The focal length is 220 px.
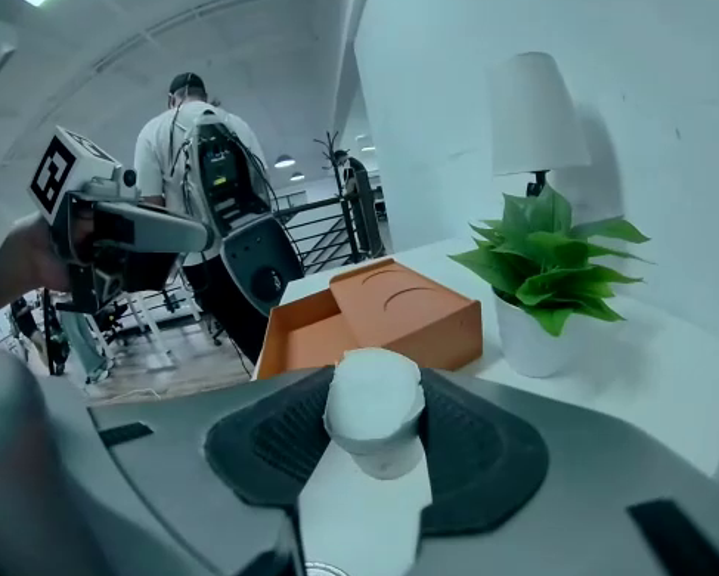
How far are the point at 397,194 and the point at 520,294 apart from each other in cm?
125.6

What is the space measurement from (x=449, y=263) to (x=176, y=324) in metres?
3.874

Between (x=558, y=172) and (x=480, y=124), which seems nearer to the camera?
(x=558, y=172)

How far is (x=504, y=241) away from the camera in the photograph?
0.192 metres

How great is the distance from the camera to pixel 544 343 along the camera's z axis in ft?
0.562

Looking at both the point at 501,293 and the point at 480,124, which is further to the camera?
the point at 480,124

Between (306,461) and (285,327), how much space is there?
371 mm

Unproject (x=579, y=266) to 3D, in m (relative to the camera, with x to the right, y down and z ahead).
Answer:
(0.172, -0.011, 0.128)

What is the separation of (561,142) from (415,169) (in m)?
0.822

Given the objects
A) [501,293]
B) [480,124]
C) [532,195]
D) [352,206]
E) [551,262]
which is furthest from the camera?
[352,206]

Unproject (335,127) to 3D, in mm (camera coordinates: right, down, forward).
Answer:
(-422, -2551, 3025)

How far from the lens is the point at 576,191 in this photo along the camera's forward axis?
10.69 inches

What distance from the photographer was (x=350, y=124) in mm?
3012

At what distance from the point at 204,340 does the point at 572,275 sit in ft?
9.837

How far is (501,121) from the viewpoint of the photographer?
243 millimetres

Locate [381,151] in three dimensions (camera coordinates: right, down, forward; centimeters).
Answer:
(14.0, -92.1, 132.5)

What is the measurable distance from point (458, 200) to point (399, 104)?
0.620 metres

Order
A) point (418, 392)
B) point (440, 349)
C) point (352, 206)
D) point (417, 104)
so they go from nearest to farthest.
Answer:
1. point (418, 392)
2. point (440, 349)
3. point (417, 104)
4. point (352, 206)

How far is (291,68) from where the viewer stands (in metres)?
2.600

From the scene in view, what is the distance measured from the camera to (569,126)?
0.172 metres

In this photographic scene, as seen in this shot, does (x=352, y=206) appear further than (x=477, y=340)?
Yes

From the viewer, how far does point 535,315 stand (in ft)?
0.478

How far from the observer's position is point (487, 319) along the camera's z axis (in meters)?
0.319
